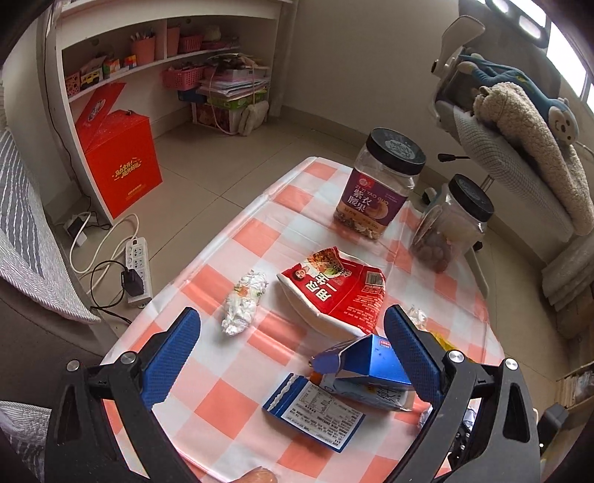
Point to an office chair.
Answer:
(520, 148)

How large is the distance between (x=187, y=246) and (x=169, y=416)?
0.520 m

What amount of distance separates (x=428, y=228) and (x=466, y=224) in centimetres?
7.2

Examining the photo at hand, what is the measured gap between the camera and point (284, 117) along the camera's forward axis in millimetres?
1209

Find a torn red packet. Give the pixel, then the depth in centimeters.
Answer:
[334,290], 27.8 centimeters

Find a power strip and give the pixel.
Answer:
(137, 268)

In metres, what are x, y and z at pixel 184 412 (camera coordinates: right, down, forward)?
(-0.125, 0.193, 0.191)

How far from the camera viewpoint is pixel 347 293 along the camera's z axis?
269 mm

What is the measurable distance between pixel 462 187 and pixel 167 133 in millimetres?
1335

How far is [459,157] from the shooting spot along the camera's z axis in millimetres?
514

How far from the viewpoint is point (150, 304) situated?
0.263m

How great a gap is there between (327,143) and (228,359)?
1143 mm

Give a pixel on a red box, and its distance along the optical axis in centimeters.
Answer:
(118,159), 54.7 centimeters

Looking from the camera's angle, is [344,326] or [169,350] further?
[344,326]

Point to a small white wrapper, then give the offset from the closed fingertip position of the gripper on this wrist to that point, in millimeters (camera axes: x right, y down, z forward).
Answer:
(243, 301), offset (-57, 31, 132)

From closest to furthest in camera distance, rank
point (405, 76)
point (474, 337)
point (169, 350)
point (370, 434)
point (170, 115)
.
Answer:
point (169, 350), point (370, 434), point (474, 337), point (405, 76), point (170, 115)

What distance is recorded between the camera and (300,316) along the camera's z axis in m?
0.291

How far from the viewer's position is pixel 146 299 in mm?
493

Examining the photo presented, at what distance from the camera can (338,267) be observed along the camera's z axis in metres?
0.299

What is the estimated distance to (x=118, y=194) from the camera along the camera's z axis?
61.4cm

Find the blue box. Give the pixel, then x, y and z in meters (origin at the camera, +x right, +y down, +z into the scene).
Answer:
(367, 364), at (0.061, 0.097, 0.162)

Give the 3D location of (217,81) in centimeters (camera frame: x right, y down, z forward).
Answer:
(-34.1, -74.7, 80.5)
